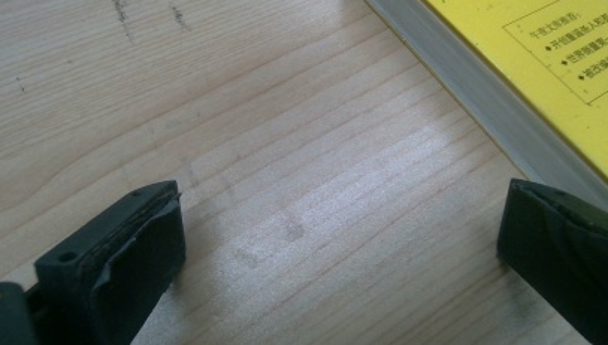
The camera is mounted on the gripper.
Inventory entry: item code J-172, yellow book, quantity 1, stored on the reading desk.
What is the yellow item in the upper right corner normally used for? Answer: Reading
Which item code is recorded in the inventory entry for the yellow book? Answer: The recorded item code is J-172.
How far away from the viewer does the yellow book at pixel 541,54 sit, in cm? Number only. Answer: 9.9
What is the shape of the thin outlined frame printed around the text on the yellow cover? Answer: Rectangular, partly out of view
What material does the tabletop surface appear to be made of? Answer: The surface appears to be made of light-coloured wood or a wood-effect laminate.
